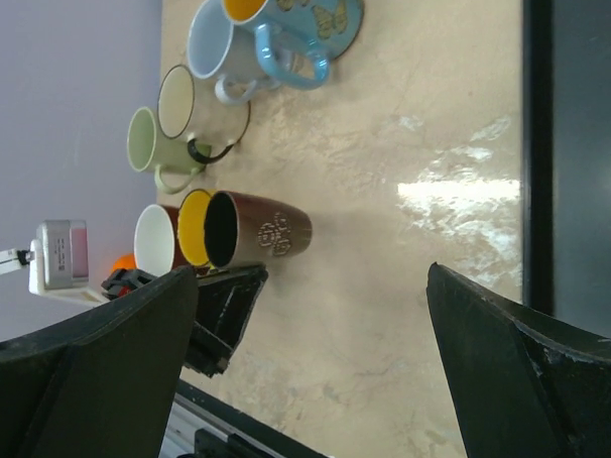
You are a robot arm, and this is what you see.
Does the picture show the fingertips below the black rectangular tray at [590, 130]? yes
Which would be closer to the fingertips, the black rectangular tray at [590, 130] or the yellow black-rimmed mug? black rectangular tray
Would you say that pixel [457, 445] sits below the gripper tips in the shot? yes
